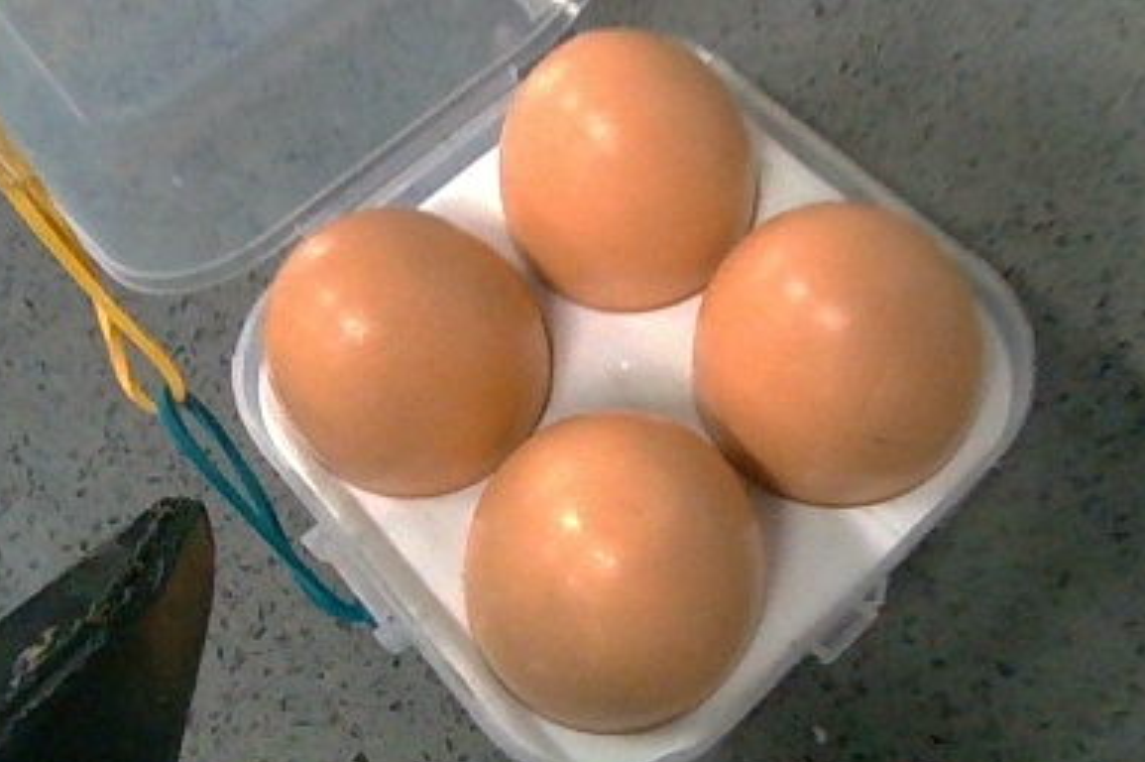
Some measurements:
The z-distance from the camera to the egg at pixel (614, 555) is 6 inches.
